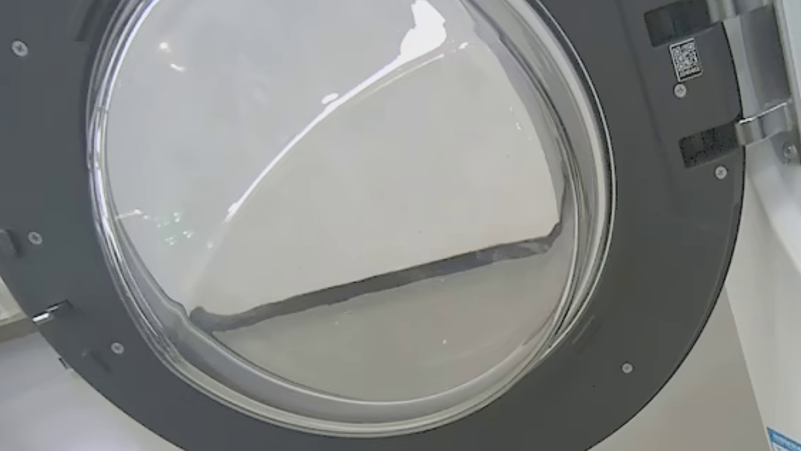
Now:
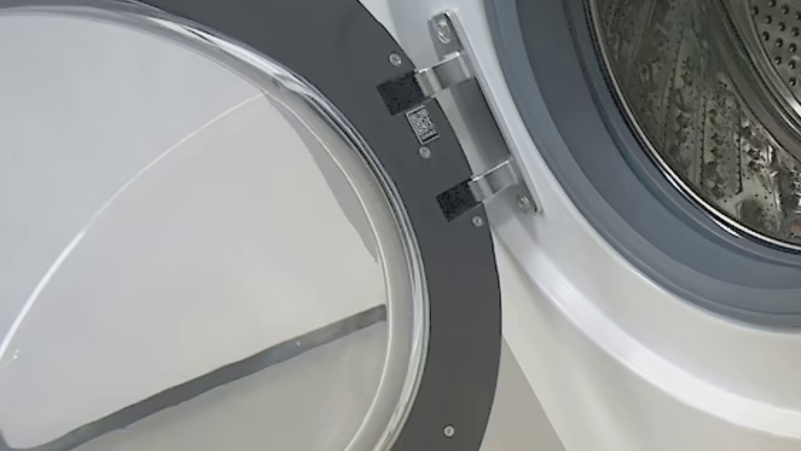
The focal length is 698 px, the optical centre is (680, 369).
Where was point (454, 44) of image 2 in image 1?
out of view
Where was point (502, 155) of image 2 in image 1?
[781, 97]
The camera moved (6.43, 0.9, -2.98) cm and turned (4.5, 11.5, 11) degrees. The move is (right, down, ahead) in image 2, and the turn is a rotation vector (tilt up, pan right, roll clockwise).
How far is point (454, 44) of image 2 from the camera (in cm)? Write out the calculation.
In image 1: out of view, so can't triangulate
Estimated depth ~ 44.0 cm
